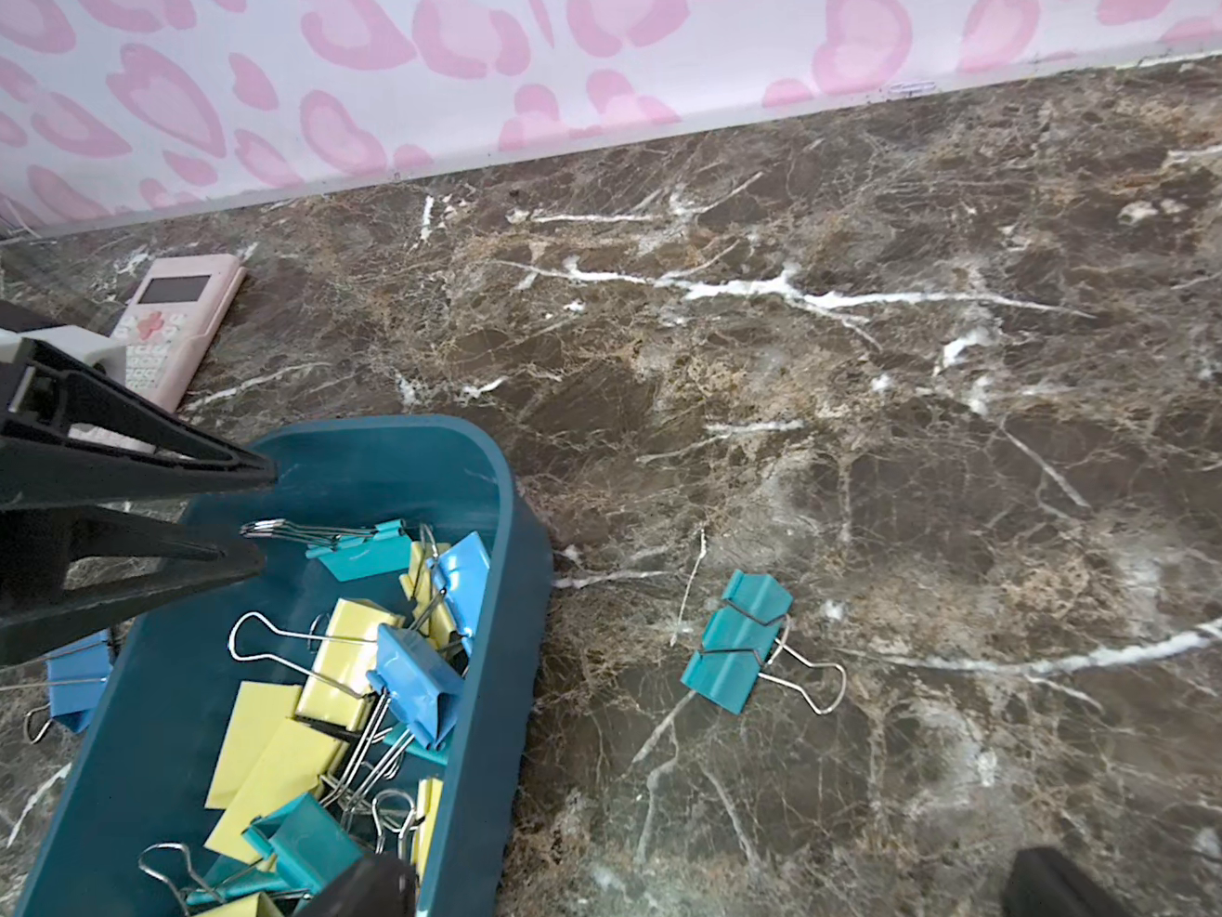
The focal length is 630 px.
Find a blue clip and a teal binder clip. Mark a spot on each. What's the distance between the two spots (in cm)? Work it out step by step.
Blue clip: at (418, 676), depth ≈ 24.9 cm
Teal binder clip: at (751, 626), depth ≈ 24.7 cm
Difference across the image ≈ 13.4 cm
Depth difference = 24.9 − 24.7 = 0.2 cm
Total distance = √(difference across the image² + depth difference²) = √(13.4² + 0.2²) = 13.4 cm
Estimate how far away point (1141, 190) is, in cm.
30.2
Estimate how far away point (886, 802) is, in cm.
22.9
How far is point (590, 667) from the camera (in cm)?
27.6
